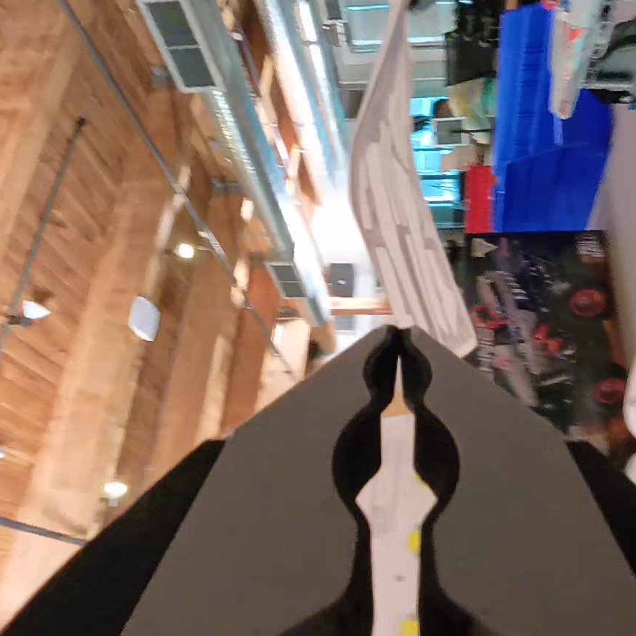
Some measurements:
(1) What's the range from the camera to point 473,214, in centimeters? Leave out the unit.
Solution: 239.2
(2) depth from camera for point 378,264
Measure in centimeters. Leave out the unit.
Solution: 16.1
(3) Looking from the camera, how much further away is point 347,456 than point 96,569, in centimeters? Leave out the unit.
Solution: 2.1
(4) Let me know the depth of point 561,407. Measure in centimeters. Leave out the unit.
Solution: 45.0
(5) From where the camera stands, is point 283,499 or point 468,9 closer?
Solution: point 283,499
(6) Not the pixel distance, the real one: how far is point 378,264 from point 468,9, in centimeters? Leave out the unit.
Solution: 368.9
